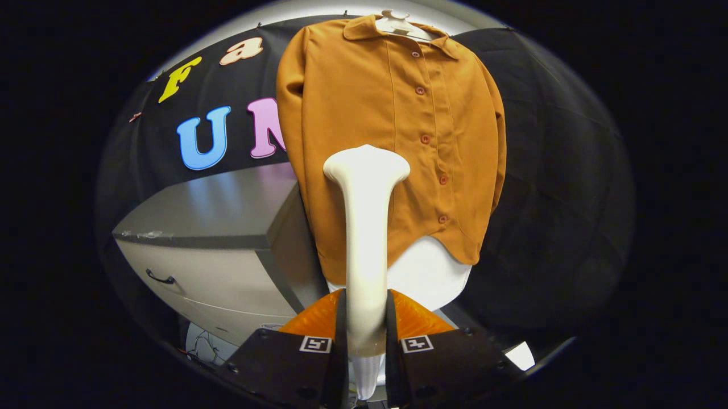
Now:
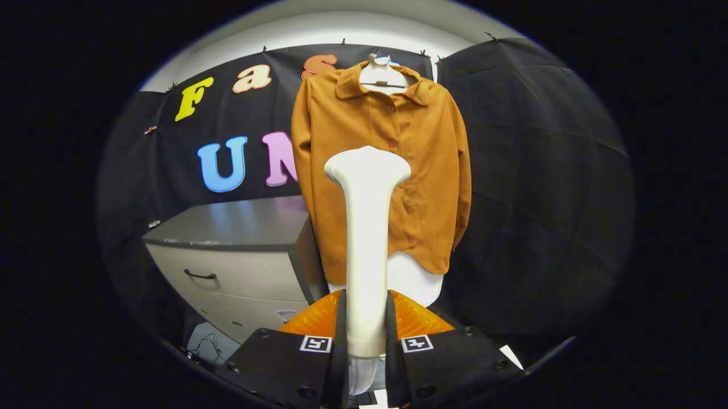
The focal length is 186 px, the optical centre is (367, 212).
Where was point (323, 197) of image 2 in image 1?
[318, 157]
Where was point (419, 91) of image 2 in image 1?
[447, 44]
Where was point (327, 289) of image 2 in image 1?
[325, 287]
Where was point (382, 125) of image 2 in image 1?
[406, 69]
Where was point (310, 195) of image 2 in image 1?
[300, 152]
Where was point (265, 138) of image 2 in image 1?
[250, 106]
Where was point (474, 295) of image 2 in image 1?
[485, 283]
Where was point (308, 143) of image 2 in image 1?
[300, 86]
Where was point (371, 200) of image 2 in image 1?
moved
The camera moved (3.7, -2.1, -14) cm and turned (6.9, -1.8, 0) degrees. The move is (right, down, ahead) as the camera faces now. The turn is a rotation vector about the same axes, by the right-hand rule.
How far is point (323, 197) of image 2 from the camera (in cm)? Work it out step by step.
In image 1: (318, 157)
Lens distortion: too large to triangulate
Depth ≈ 39.6 cm
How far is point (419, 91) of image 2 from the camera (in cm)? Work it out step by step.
In image 1: (447, 44)
Lens distortion: too large to triangulate
Depth ≈ 35.5 cm
